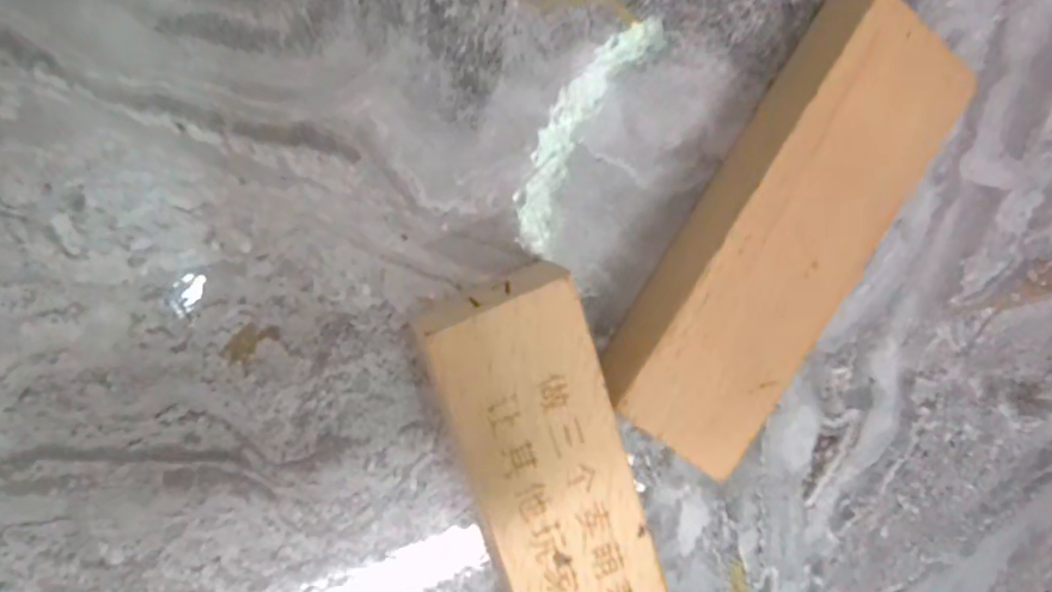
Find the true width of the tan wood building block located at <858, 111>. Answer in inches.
1.1 in.
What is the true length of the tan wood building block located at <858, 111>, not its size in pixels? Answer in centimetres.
7.4 cm.
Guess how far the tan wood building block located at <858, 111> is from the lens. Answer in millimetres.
126 mm.
